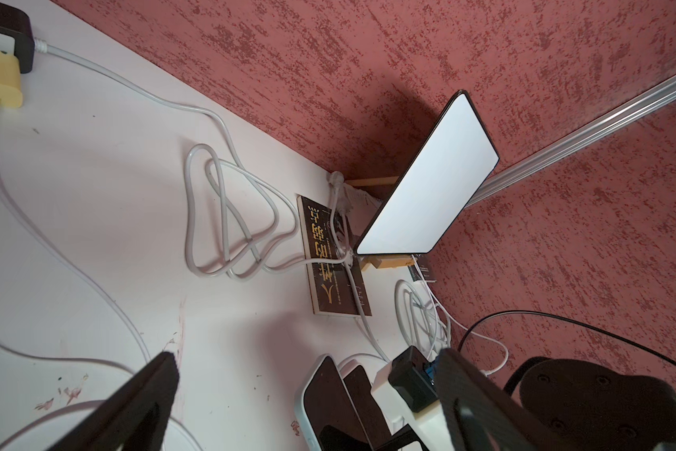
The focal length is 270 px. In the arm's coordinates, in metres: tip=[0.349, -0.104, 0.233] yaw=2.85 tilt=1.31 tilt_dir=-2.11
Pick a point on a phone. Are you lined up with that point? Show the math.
Phone: pixel (324, 404)
Going straight down, the gripper lands at: (118, 423)
Error right in the picture ≈ 0.138 m
Error up in the picture ≈ 0.016 m
Picture right, in the arm's axes = (cos(yaw), sin(yaw)) = (cos(2.85), sin(2.85)) = (-0.958, 0.287)
Picture up, in the arm's axes = (-sin(yaw), cos(yaw)) = (-0.287, -0.958)
Move = error right * picture right + error up * picture up = 0.138 * (-0.958, 0.287) + 0.016 * (-0.287, -0.958) = (-0.137, 0.024) m
Target = tip + move = (0.349, -0.104) + (-0.137, 0.024) = (0.212, -0.080) m
Distance to move = sqrt((-0.137)^2 + 0.024^2) = 0.139 m
Lined up (within 0.02 m)? 0.139 >= 0.02, so no
